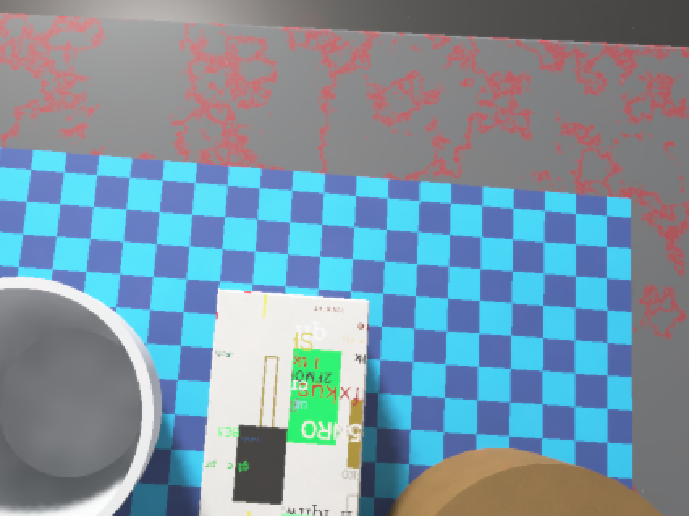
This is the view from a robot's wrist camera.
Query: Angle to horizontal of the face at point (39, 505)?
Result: around 80°
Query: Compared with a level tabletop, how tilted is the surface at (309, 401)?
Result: around 0°
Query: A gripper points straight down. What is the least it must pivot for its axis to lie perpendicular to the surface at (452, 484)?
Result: around 90°
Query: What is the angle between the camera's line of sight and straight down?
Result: around 12°
